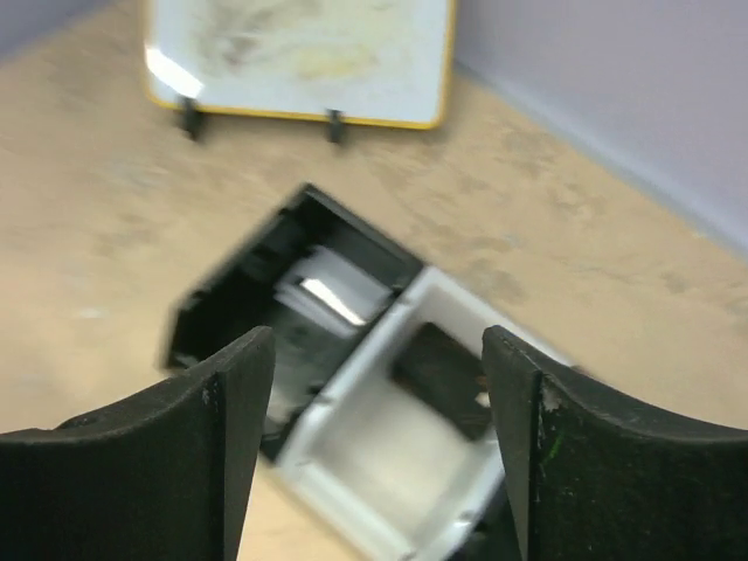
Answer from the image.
- From the wrist camera's view, if the gripper slides left, is it moving away from or toward the silvery card at pixel (x=333, y=298)?
- Toward
- If the gripper pulled the dark card at pixel (x=444, y=376) sideways toward itself, which way would the dark card at pixel (x=444, y=376) slide, left or right, from the camera's view?
- Left
- Would pushing the silvery card at pixel (x=333, y=298) toward the gripper mean moving it rightward in the camera's view?
- Yes
